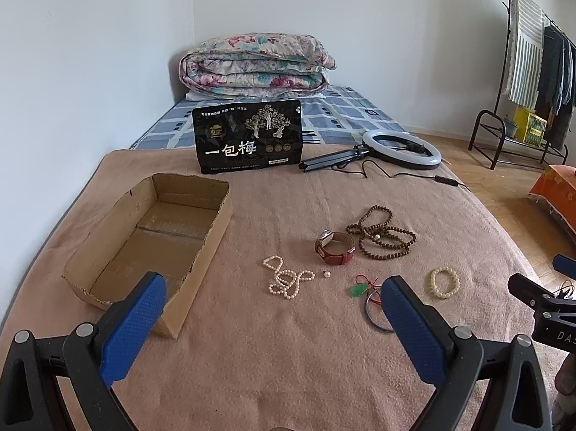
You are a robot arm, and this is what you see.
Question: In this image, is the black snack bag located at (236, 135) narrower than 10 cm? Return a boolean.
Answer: false

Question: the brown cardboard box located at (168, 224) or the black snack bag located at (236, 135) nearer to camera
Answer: the brown cardboard box

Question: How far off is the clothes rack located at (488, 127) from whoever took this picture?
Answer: 141.6 cm

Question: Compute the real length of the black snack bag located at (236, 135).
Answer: 23.5 cm

